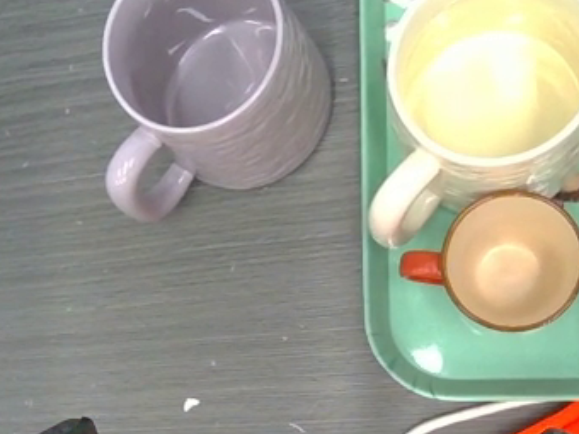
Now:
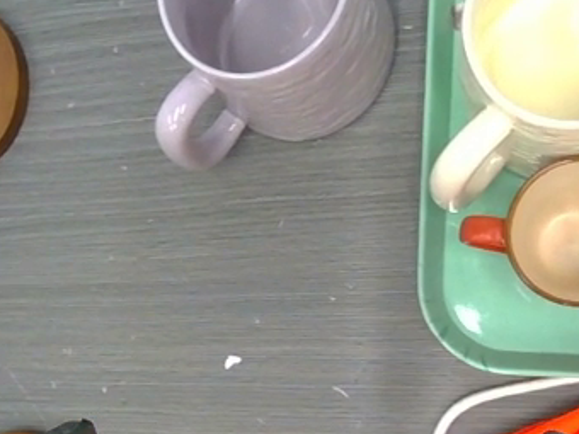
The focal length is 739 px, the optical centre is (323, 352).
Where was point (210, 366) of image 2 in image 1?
[169, 410]
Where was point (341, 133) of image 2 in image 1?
[285, 181]
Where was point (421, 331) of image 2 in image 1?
[371, 364]
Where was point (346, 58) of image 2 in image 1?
[284, 110]
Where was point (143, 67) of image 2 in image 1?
[95, 126]
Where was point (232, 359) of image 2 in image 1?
[191, 402]
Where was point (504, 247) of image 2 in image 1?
[441, 279]
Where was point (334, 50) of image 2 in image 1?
[271, 103]
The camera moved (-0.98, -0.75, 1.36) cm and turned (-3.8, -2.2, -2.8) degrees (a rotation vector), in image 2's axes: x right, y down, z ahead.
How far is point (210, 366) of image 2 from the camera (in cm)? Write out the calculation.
Same point in image 1: (169, 410)
Lens distortion: small
Corrected for the turn = (169, 410) rotated by (3.8, 2.2, 2.8) degrees = (197, 354)
Disparity in x = 197 − 210 = -13 px
Pixels from centre = 197 − 323 = -126 px
Depth = (focal length × move right − pixels from centre × move ahead) ÷ disparity = (739 × (-0.98) − (-126) × 1.36) ÷ (-13) = (-724.22 − (-171.36)) ÷ (-13) = -552.86 ÷ (-13) = 42.5 cm
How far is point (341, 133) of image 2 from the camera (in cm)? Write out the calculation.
Same point in image 1: (285, 181)
Lens distortion: small
Corrected for the turn = (285, 181) rotated by (3.8, 2.2, 2.8) degrees = (323, 128)
Disparity in x = 323 − 341 = -18 px
Pixels from centre = 323 − 323 = 0 px
Depth = (focal length × move right − pixels from centre × move ahead) ÷ disparity = (739 × (-0.98) − 0 × 1.36) ÷ (-18) = (-724.22 − 0) ÷ (-18) = -724.22 ÷ (-18) = 40.2 cm
